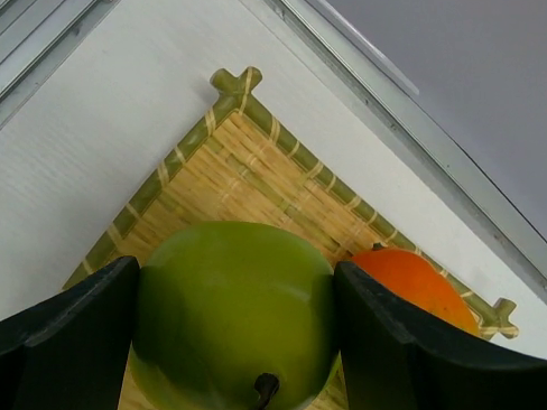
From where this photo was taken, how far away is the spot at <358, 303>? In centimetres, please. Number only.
11.1
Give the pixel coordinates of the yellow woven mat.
<235, 167>
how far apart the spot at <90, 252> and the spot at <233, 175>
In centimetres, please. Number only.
7.4
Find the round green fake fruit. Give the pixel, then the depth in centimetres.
<235, 318>, 11.0 centimeters
